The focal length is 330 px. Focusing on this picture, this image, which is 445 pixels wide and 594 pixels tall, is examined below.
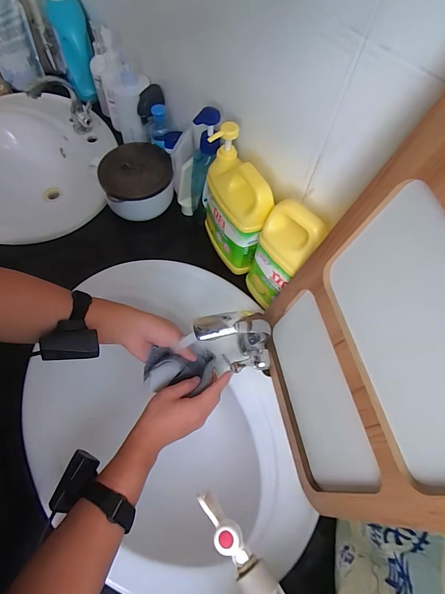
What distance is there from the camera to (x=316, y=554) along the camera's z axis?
48.4 cm

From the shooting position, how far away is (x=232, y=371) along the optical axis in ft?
1.715

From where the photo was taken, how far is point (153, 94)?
70.6 cm

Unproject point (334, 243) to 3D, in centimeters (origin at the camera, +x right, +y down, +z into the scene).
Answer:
(12.7, -6.2, 39.7)

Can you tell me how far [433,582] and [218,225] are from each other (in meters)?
0.519

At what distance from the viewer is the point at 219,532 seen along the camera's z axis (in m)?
0.341

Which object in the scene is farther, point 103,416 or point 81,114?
point 81,114

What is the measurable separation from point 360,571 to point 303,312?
1.031 ft

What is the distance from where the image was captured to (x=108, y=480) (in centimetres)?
39.9

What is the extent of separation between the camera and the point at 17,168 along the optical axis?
3.069 feet

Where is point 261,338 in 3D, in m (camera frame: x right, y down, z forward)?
(0.060, 0.065, 0.538)

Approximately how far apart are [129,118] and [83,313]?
581 millimetres

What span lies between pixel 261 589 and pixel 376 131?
1.642 feet

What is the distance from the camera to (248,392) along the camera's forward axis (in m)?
0.555

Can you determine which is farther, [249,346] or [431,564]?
[249,346]

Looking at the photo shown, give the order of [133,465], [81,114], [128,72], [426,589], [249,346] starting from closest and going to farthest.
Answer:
[426,589]
[133,465]
[249,346]
[128,72]
[81,114]

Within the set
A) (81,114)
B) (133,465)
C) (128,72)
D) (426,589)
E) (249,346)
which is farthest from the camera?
(81,114)

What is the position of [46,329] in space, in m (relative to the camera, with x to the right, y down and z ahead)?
(-0.224, 0.040, 0.404)

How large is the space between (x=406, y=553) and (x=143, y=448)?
30.1cm

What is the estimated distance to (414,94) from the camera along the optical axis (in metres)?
0.346

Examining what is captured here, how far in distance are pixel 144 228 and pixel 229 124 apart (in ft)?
1.049

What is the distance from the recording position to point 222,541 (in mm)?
335

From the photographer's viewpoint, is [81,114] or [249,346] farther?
[81,114]
